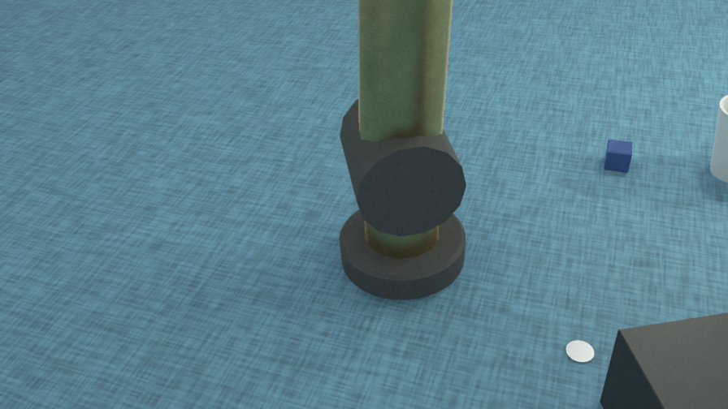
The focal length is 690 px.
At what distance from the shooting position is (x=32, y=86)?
1.105 m

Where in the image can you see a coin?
(579, 351)

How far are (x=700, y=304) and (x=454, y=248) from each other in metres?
0.242

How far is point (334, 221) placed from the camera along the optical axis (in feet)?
2.623

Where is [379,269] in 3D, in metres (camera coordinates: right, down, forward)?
(0.016, 0.064, 0.683)

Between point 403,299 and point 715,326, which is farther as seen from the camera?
point 403,299

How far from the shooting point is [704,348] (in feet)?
1.685

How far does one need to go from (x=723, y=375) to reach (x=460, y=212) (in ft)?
1.168

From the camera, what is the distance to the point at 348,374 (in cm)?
62.9

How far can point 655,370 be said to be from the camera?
50.1cm

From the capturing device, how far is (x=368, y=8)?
54.6 cm

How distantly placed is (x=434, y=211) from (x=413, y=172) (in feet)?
0.169

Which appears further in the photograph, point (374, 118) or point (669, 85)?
point (669, 85)

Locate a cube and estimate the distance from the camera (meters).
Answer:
(617, 156), 0.827 meters

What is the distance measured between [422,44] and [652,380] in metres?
0.305

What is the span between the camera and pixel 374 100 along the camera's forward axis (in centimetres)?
59.1

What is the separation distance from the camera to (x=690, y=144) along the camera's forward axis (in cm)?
87.7

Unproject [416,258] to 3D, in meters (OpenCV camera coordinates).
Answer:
(0.052, 0.054, 0.692)

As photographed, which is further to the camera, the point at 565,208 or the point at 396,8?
the point at 565,208
